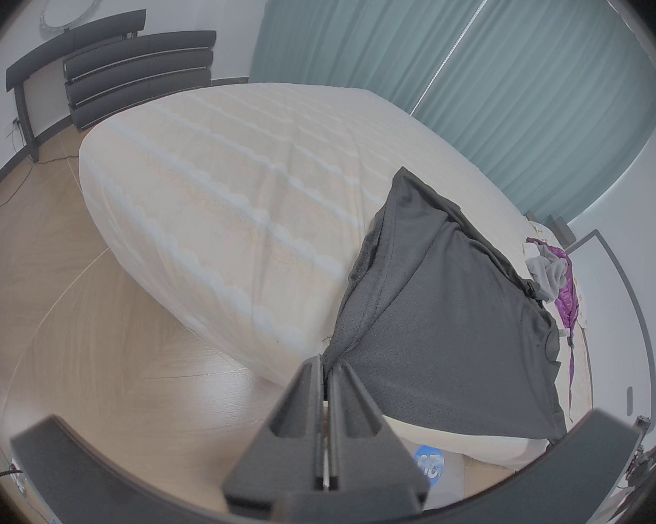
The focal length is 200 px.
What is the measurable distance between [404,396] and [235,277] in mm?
175

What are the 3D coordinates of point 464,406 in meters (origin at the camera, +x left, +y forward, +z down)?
(-0.144, 0.151, 0.152)

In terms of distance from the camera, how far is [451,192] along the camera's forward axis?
17.35 inches

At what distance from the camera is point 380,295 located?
0.168m

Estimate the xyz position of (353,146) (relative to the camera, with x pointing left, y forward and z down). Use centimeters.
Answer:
(-5.0, 34.9, -22.6)

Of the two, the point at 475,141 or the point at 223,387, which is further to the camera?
the point at 475,141

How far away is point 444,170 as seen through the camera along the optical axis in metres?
0.534

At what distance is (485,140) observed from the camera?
1.083 m

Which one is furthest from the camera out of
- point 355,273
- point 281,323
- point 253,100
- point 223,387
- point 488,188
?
point 488,188

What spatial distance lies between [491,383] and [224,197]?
0.378 metres

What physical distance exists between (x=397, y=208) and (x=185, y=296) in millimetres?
280

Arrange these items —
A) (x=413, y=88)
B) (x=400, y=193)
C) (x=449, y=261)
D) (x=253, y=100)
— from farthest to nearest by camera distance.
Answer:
(x=413, y=88)
(x=253, y=100)
(x=400, y=193)
(x=449, y=261)

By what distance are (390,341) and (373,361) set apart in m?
0.024

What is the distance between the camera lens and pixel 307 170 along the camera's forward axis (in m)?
0.250

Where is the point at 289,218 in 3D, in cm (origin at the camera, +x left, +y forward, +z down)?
(3.9, 19.6, -4.5)

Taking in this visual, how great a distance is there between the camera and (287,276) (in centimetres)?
16.8

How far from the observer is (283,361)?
161 millimetres

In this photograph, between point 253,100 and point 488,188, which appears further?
point 488,188

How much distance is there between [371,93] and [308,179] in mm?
1254

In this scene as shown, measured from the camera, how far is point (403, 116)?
85.9 cm

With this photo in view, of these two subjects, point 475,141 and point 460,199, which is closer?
point 460,199

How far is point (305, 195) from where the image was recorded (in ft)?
0.729

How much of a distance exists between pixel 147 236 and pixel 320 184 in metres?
0.206
